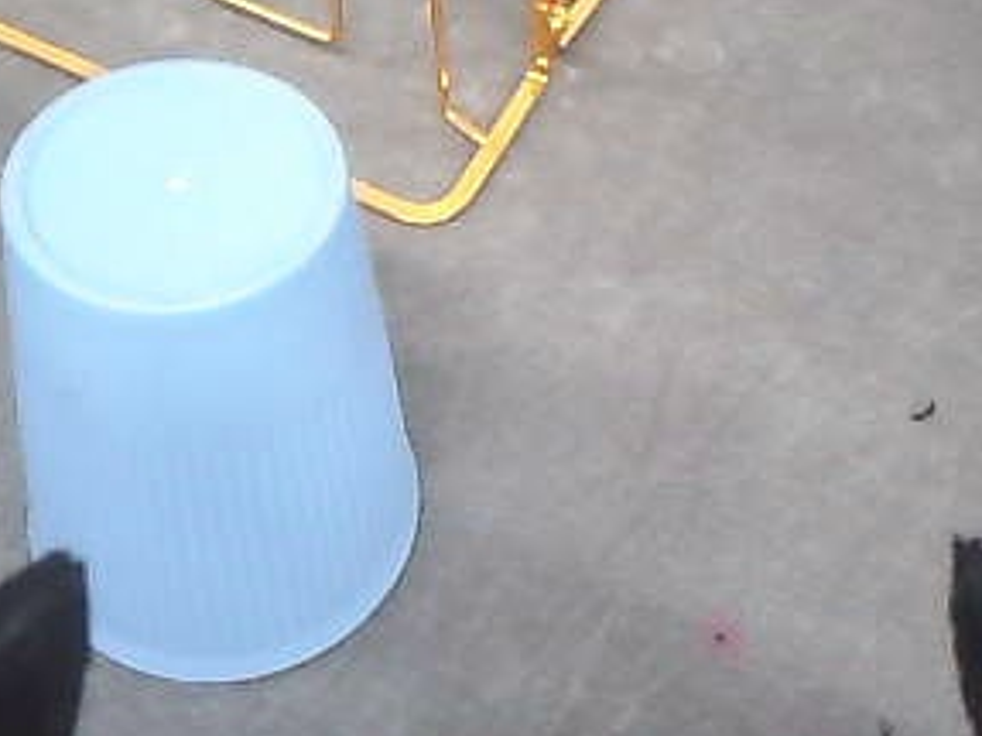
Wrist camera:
**How wide must the gripper open to fit around the light blue cup at (213, 446)? (Unit: millimeters)**
65 millimetres

**From the camera, how far is the light blue cup at (213, 446)? (Unit: millimeters)**
264 millimetres

